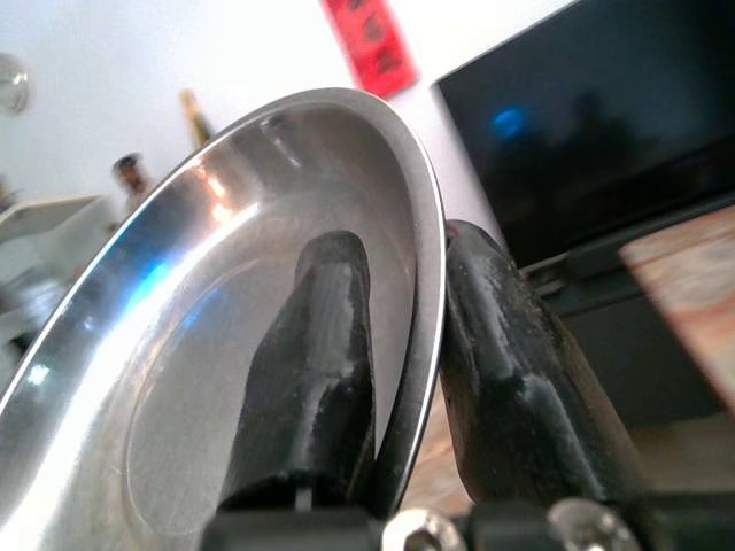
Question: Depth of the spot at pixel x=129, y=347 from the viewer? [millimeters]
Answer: 203 mm

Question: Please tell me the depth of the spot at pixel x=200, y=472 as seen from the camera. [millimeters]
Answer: 141 mm

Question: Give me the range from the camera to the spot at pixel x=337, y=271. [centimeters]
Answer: 7.3 cm

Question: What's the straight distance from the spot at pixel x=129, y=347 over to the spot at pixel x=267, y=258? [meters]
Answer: 0.081 m

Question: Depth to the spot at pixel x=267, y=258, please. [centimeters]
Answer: 17.8 cm

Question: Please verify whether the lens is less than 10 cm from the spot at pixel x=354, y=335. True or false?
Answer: true

